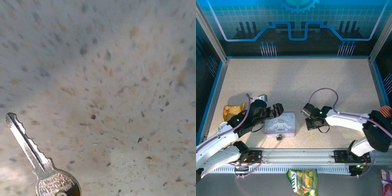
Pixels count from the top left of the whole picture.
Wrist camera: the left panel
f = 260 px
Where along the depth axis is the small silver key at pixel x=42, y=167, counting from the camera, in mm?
109
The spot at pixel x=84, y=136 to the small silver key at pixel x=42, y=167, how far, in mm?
23
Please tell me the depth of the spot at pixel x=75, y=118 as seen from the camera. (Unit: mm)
111
